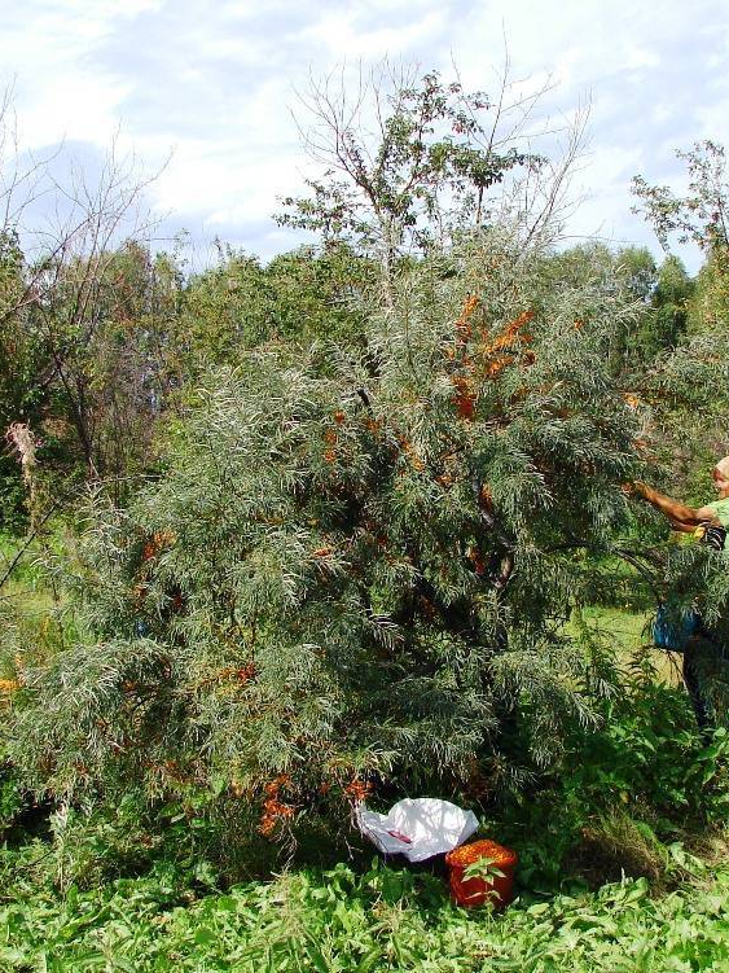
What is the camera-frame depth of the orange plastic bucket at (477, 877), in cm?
385.7
